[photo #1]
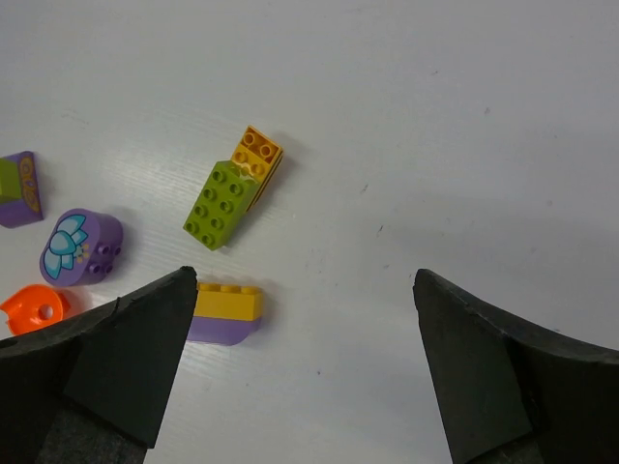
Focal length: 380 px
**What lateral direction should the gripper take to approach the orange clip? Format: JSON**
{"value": "left"}

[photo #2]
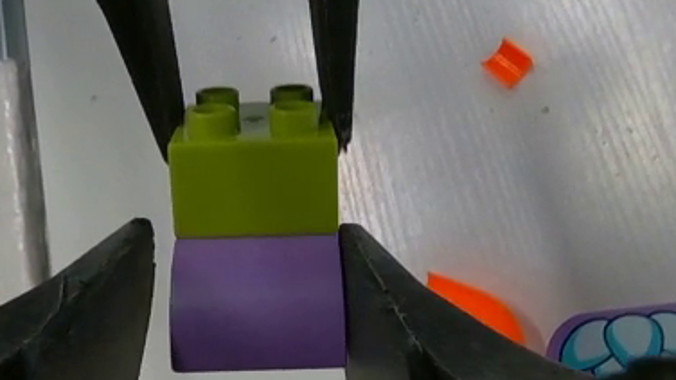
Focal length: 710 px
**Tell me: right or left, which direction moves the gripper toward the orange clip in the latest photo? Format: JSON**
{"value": "right"}

